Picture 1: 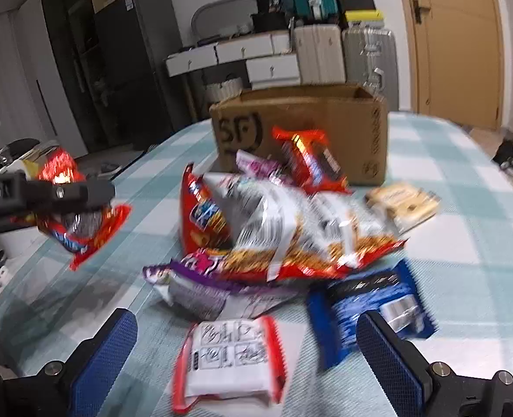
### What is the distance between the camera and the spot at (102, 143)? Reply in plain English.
Roughly 282 centimetres.

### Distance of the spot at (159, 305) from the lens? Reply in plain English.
Around 22 centimetres.

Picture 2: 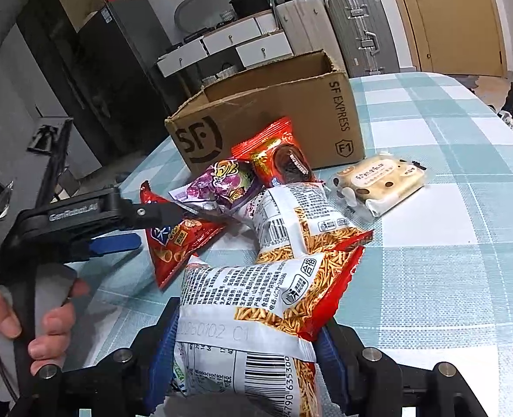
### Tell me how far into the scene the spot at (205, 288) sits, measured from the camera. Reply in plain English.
The camera is 10 centimetres from the spot at (205, 288).

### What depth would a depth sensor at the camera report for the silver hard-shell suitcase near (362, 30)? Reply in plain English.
About 143 centimetres.

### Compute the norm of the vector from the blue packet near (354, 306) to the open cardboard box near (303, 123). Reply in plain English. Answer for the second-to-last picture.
They're about 22 centimetres apart.

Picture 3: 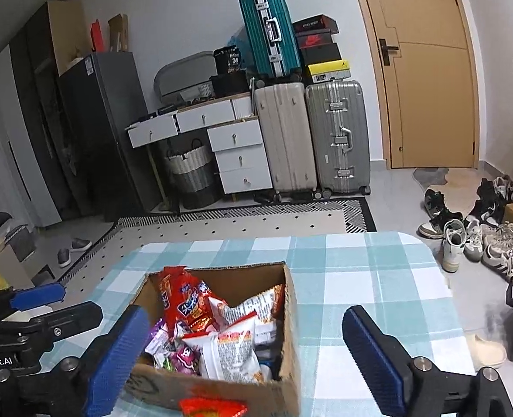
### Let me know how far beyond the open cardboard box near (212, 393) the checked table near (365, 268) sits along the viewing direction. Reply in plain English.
The checked table near (365, 268) is farther by 25 centimetres.

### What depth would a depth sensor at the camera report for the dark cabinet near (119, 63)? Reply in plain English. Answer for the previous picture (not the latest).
199 centimetres or so.

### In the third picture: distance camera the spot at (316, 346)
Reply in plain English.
34 centimetres.

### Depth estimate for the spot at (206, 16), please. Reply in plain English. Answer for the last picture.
Its depth is about 189 centimetres.

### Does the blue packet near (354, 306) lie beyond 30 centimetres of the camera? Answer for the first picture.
nope

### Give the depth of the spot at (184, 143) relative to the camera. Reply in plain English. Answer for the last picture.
The spot at (184, 143) sits about 218 centimetres away.

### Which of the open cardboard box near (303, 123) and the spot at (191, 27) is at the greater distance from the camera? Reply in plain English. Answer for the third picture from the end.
The spot at (191, 27) is farther.

